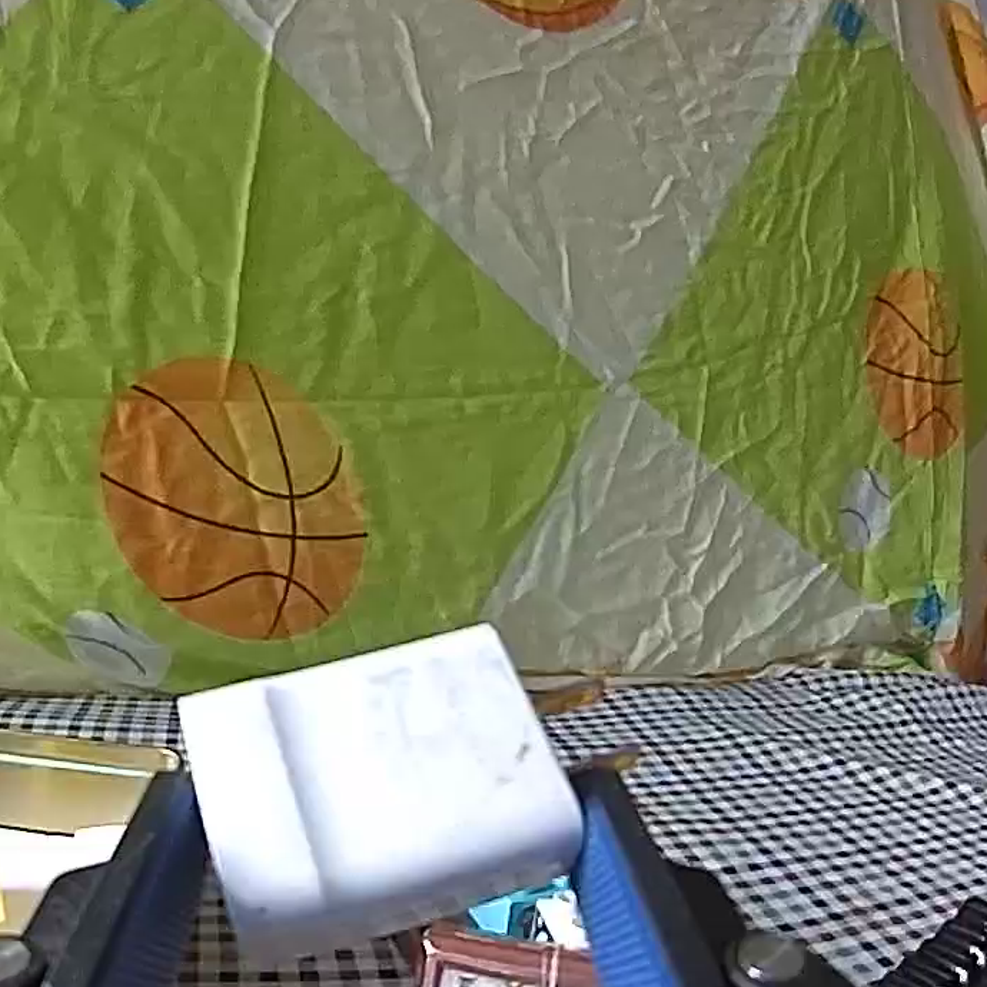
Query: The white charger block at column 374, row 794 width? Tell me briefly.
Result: Somewhere near 4.6cm.
